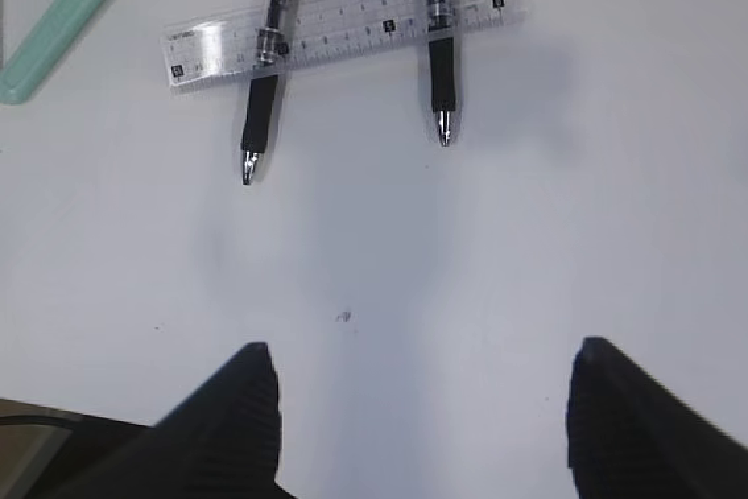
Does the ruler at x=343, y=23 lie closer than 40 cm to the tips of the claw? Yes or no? Yes
